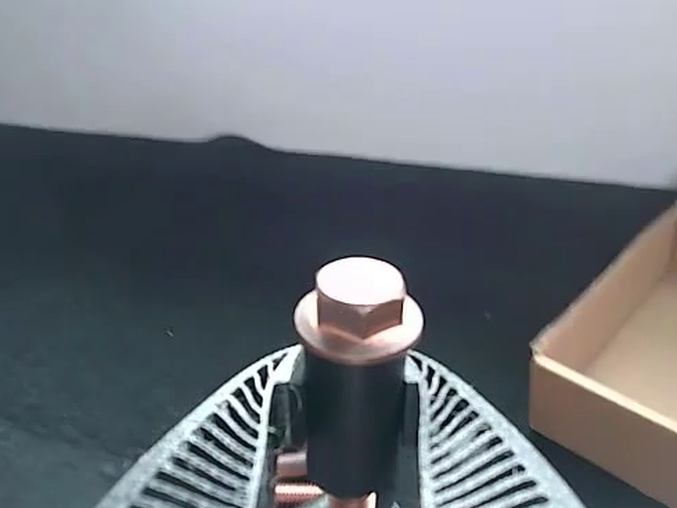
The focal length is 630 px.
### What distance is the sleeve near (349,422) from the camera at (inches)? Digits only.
4.6

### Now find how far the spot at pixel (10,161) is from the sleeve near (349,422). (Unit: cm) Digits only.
54.8

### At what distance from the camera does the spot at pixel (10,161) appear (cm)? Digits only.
56.9

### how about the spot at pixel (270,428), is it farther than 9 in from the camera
No

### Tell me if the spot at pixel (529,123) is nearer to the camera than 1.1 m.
Yes

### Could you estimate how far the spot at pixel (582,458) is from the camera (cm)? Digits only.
25.6

